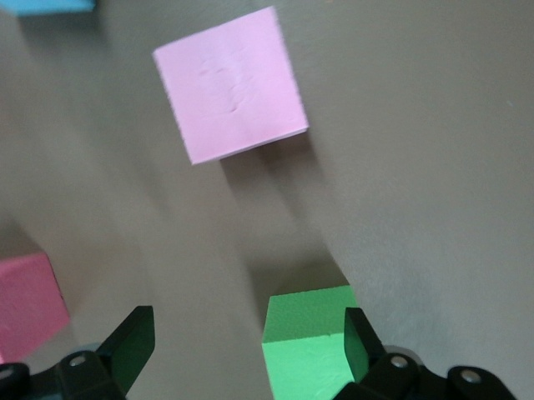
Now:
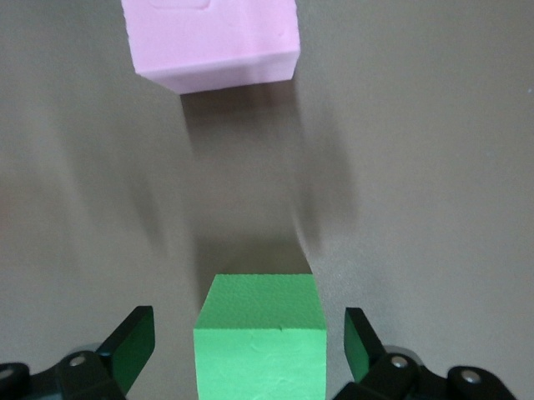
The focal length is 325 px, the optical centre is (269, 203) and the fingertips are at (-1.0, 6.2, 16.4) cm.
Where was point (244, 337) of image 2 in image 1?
[302, 345]
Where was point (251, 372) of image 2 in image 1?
[312, 372]
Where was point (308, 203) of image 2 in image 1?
[336, 228]
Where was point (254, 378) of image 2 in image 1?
[315, 376]
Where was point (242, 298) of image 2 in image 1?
[295, 314]
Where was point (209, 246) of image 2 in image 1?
[260, 274]
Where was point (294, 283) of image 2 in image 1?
[336, 295]
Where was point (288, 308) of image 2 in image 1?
[333, 317]
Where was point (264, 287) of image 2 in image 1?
[311, 301]
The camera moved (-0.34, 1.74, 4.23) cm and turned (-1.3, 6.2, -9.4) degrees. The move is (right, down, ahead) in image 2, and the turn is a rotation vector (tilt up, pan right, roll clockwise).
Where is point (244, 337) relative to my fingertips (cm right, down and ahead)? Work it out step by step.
Match in image 1: (302, 345)
Lens distortion: small
With the camera's turn undone = (302, 345) rotated by (1.3, -6.2, 9.4) degrees = (244, 337)
Disparity in x = 244 - 244 = 0 px, too small to triangulate
Estimated depth ≈ 14.3 cm
Right of the camera = (x - centre x) * depth / focal length = (244 - 269) * 14.3 / 325 = -1.1 cm
Down from the camera = (y - centre y) * depth / focal length = (337 - 203) * 14.3 / 325 = 5.9 cm
Offset = (right, down, depth) - fingertips = (-1.1, 5.9, 14.3) - (-1.0, 6.2, 16.4) = (-0.1, -0.3, -2.1) cm
Would closing now pinch that exact spot? yes
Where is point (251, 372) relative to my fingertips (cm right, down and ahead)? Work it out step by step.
Match in image 1: (312, 372)
Lens distortion: small
With the camera's turn undone = (312, 372) rotated by (1.3, -6.2, 9.4) degrees = (249, 364)
Disparity in y = 364 - 372 = -8 px, too small to triangulate
Estimated depth ≈ 14.6 cm
Right of the camera = (x - centre x) * depth / focal length = (251 - 269) * 14.6 / 325 = -0.8 cm
Down from the camera = (y - centre y) * depth / focal length = (372 - 203) * 14.6 / 325 = 7.6 cm
Offset = (right, down, depth) - fingertips = (-0.8, 7.6, 14.6) - (-1.0, 6.2, 16.4) = (0.2, 1.4, -1.8) cm
Would closing now pinch that exact spot? maybe
